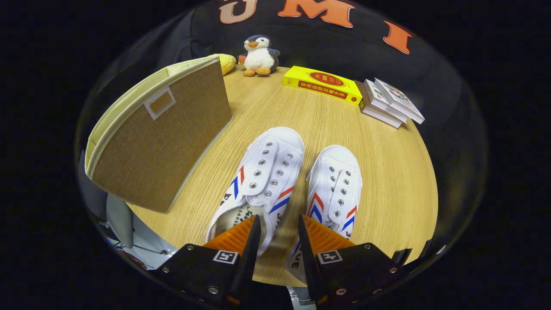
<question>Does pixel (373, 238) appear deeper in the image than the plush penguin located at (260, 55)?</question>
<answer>no</answer>
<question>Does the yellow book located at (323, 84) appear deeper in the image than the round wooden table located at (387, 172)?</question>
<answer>yes</answer>
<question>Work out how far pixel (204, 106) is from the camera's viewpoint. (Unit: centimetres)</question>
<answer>That's 18.1 centimetres.</answer>
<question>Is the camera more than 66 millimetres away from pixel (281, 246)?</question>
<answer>yes</answer>
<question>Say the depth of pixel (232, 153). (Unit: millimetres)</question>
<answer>The camera is 242 millimetres from pixel (232, 153).</answer>
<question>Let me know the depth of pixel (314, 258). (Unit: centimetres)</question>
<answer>6.7 centimetres, roughly.</answer>
